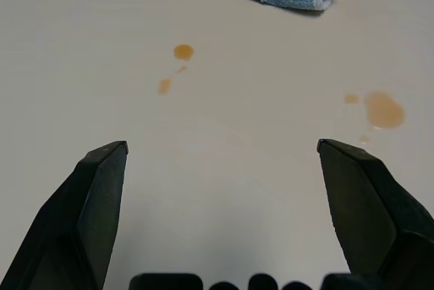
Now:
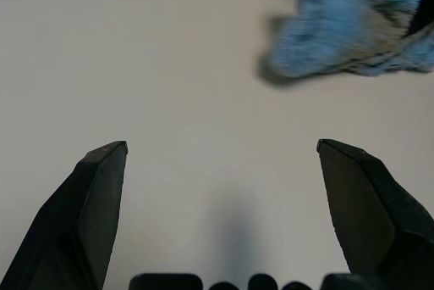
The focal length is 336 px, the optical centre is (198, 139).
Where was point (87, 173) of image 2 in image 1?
on the gripper
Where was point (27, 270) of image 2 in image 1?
on the gripper
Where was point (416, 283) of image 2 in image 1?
on the gripper
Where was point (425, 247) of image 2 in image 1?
on the gripper
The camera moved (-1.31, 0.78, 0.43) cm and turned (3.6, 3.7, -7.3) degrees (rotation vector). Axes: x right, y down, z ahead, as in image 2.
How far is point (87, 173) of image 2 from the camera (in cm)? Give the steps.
Match in image 1: it moves with the camera, so can't triangulate
Depth by eye ≈ 9.5 cm
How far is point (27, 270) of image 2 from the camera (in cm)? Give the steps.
Match in image 1: it moves with the camera, so can't triangulate
Depth by eye ≈ 6.8 cm
